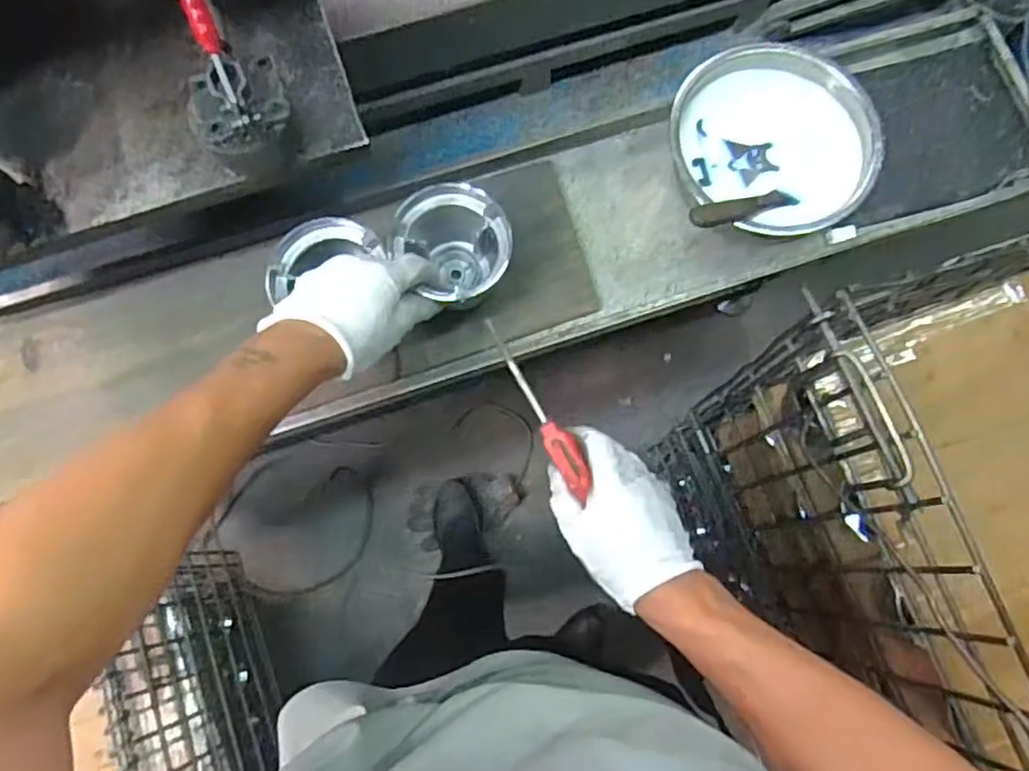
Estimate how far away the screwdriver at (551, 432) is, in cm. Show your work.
Opposite edges: (487, 318), (581, 505)
True span across the line of sight ≈ 15.1 cm
Span in the image = sqrt((581 - 487)^2 + (505 - 318)^2) = 209 px
Focal length ≈ 680 px
Depth = focal length * true span / span in the image = 680 * 15.1 / 209 = 49.1 cm
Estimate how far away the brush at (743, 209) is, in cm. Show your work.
Opposite edges: (689, 219), (796, 198)
True span across the line of sight ≈ 8.8 cm
Span in the image = sqrt((796 - 689)^2 + (219 - 198)^2) = 109 px
Depth = focal length * true span / span in the image = 680 * 8.8 / 109 = 54.9 cm
